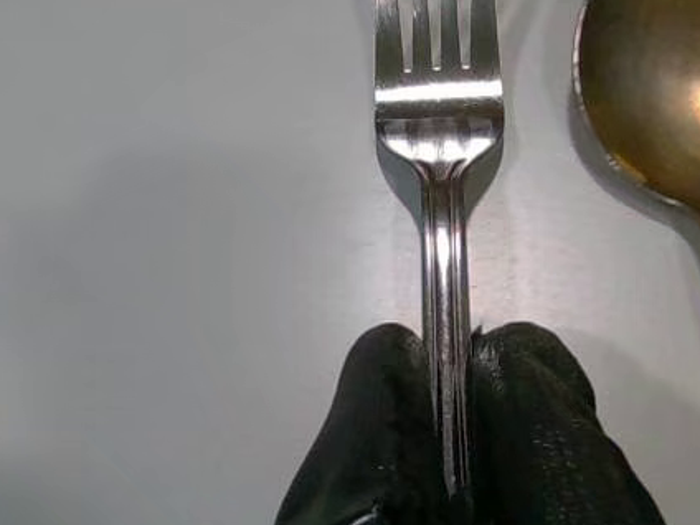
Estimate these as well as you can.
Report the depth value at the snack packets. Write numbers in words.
can't see any snack packets

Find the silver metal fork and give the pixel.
(436,99)

